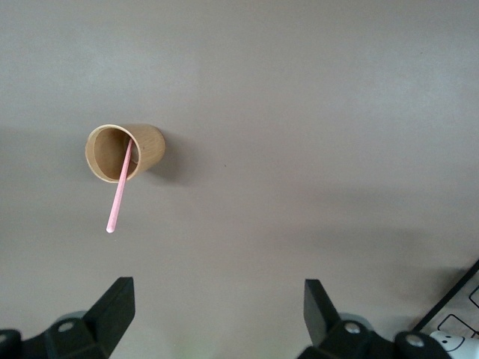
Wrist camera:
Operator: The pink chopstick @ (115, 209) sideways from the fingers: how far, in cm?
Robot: 14.7 centimetres to the left.
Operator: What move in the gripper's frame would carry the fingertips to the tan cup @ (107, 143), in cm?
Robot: 19.5 centimetres to the left, 8.3 centimetres up and 29.8 centimetres forward.
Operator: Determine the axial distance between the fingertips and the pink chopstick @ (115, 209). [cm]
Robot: 20.5 centimetres.
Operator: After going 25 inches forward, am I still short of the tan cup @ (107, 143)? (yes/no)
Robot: No.
